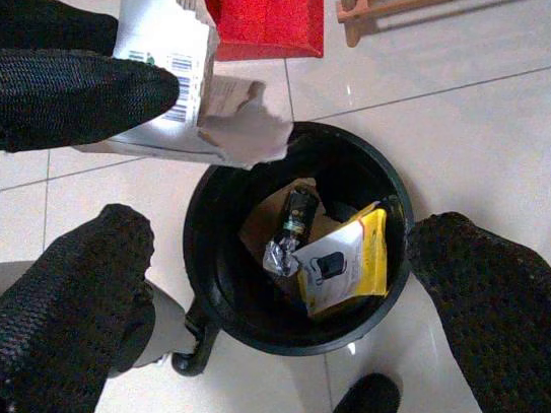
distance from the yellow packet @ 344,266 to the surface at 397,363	18.1 centimetres.
